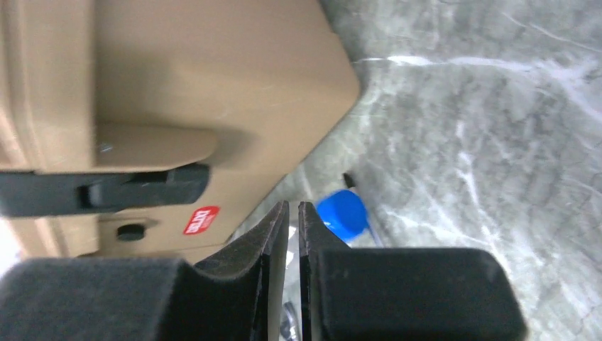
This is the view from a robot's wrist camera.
Where along the depth axis is the surface at (568, 178), counting from the camera? Report lengths in centimeters. Return JSON. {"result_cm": 11.9}
What is the Euclidean distance between the surface at (77, 128) and the surface at (150, 120)? Report lengths in centimeters. Return JSON. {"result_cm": 3.6}
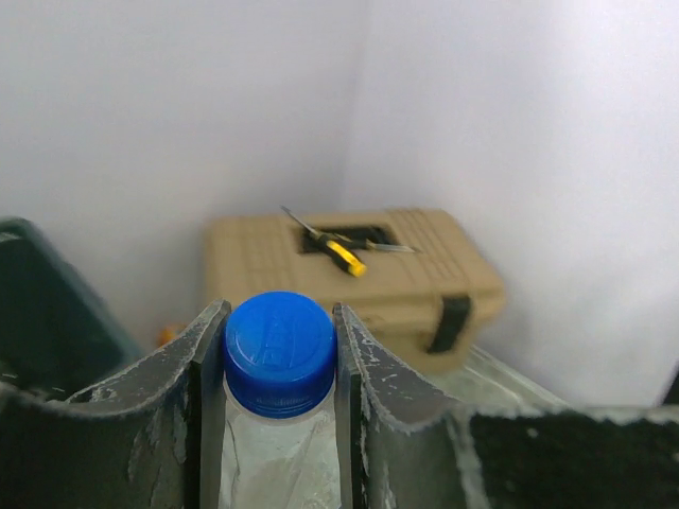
Where along the depth axis is the surface at (28, 334), counting from the camera? Report lengths in centimeters. Return JSON. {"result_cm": 52.0}
What is the Euclidean distance between the surface at (180, 145) and the surface at (602, 121)? Report lengths in centimeters. Return JSON. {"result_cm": 57.8}
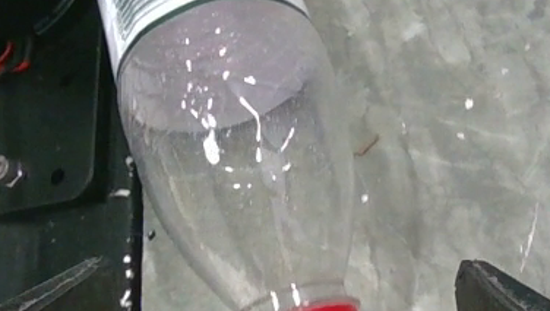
Where along the depth axis is the surface at (145, 273), counting from the camera? Report lengths in centimeters. Return JSON. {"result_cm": 22.0}
What is the Euclidean distance between the surface at (145, 273) and the surface at (359, 88)? Report lengths in centimeters. Return JSON. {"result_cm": 9.7}
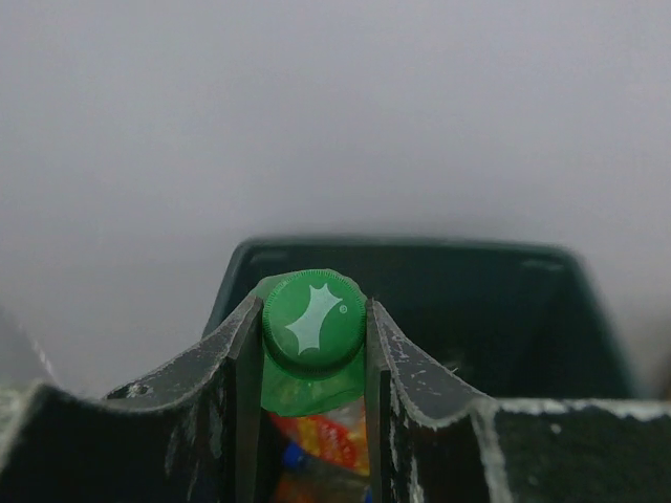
Where along the depth axis is the surface at (350, 469), counting from the camera? Report lengths in centimeters. Return JSON. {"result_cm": 37.9}
What is the Euclidean distance between the surface at (350, 469) and the surface at (380, 209)? Report lengths in centimeters. Return JSON. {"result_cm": 23.8}
